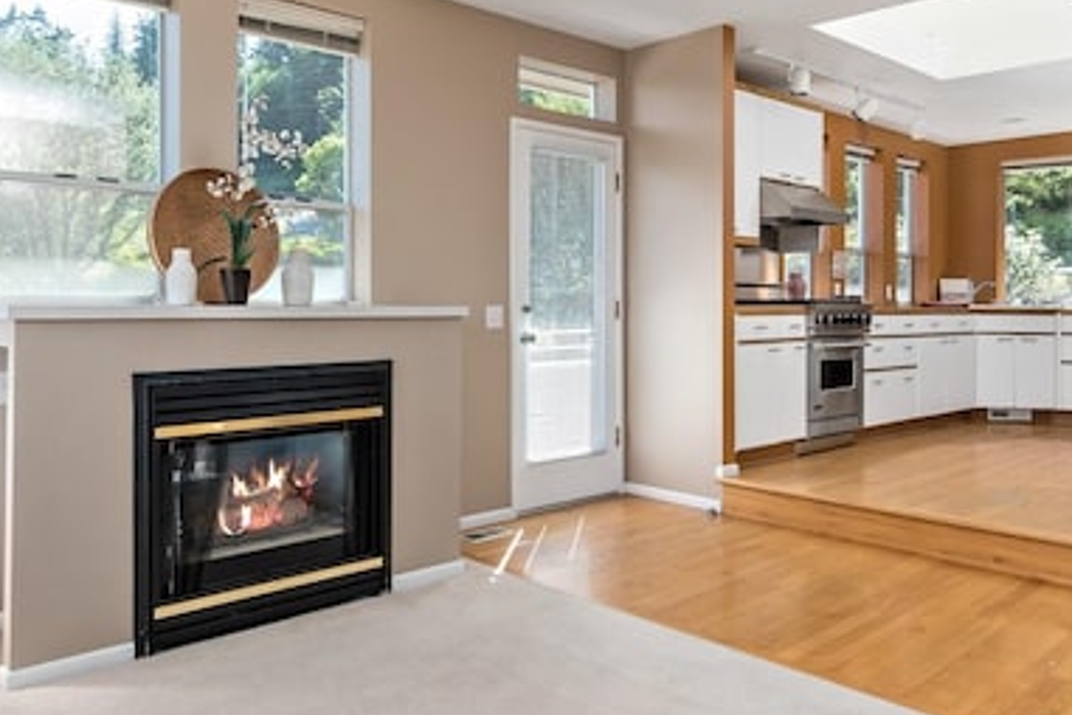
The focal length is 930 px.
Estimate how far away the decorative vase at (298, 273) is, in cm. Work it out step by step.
Endpoints: (298, 247), (298, 306)
Real span ≈ 22.2 cm
Apparent span = 306 - 247 = 59 px
Depth = focal length * real span / apparent span = 930 * 22.2 / 59 = 349.9 cm
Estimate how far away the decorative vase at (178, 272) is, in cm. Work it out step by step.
Endpoints: (180, 247), (180, 305)
Real span ≈ 20.2 cm
Apparent span = 305 - 247 = 58 px
Depth = focal length * real span / apparent span = 930 * 20.2 / 58 = 323.9 cm
